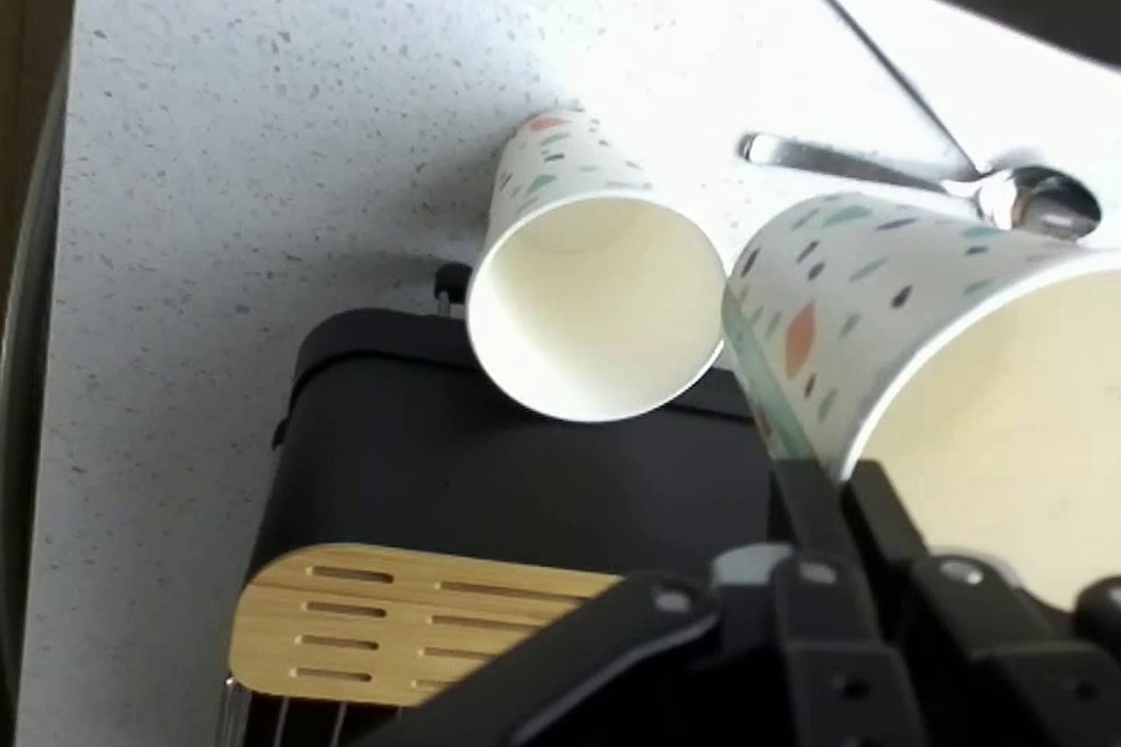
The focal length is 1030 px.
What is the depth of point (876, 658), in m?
0.103
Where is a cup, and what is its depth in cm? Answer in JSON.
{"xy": [1065, 386], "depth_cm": 21.5}
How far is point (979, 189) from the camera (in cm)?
45.2
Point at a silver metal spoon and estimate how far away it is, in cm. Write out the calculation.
Pixel: (1034, 199)
Endpoints: (739, 148), (1100, 211)
Size in pixels = sqrt((1100 - 739)^2 + (211 - 148)^2) = 366 px
Real size: about 16.0 cm
Depth = focal length * real size / size in pixels = 1030 * 16.0 / 366 = 45.0 cm
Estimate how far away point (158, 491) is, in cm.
49.2
